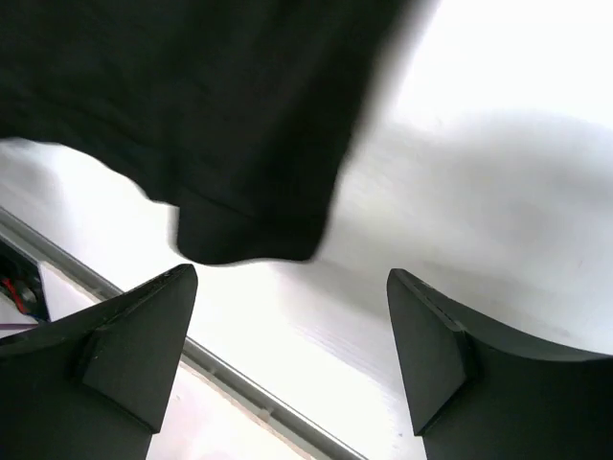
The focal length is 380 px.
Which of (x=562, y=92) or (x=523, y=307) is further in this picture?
(x=523, y=307)

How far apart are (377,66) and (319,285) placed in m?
0.12

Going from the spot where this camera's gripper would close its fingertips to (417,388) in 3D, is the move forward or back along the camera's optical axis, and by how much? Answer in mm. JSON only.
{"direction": "back", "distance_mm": 36}

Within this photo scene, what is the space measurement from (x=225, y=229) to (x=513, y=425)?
164 mm

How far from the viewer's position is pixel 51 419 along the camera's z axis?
0.07m

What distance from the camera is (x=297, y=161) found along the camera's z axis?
0.18m

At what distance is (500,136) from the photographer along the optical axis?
14.1 cm

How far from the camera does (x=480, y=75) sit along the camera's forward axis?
0.14 metres

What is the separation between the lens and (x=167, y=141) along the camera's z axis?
23.3 centimetres

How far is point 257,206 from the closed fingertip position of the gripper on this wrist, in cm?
6.2

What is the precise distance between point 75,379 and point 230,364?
23.8 cm

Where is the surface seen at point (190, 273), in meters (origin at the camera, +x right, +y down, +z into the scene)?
(-0.046, 0.015, 0.148)

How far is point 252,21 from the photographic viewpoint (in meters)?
0.17

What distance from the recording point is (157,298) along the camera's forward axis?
11.3cm

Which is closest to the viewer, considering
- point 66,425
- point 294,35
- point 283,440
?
point 66,425

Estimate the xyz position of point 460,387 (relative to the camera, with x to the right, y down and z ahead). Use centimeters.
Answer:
(3.4, 3.4, 8.3)

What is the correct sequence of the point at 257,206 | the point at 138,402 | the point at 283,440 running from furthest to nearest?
the point at 283,440, the point at 257,206, the point at 138,402

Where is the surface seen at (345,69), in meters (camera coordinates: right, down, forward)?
(0.016, -0.068, 0.154)

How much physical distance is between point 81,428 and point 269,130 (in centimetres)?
14.1

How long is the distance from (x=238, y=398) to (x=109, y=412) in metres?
0.24

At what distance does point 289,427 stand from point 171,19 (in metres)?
0.29

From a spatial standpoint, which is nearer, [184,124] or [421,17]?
[421,17]

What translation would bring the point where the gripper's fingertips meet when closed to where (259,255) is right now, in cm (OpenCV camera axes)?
(-2.0, -0.6, 6.1)

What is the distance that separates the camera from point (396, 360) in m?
0.21

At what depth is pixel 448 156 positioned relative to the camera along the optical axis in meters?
0.15

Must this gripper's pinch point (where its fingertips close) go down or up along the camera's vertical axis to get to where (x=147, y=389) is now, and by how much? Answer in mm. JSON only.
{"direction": "down", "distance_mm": 28}
